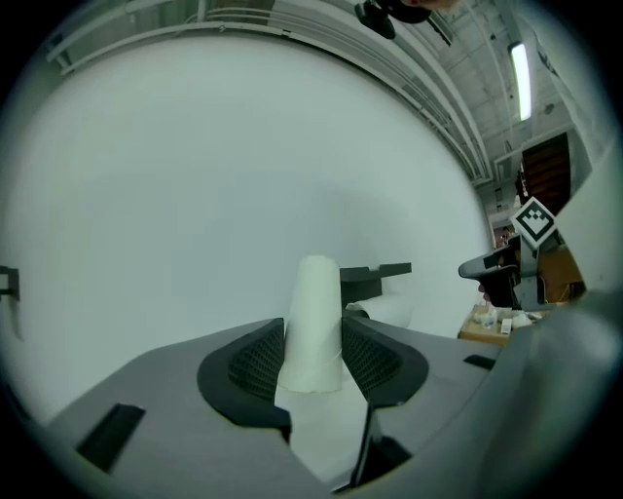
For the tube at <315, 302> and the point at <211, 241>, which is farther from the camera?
Probably the point at <211, 241>.
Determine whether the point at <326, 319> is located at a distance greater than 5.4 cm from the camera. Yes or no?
yes
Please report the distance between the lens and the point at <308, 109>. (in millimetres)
I'd say 374 mm.
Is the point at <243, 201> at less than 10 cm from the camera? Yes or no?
no
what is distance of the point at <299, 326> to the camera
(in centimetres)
Roughly 10.9 cm.
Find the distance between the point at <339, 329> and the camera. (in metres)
I'd estimate 0.111 m.
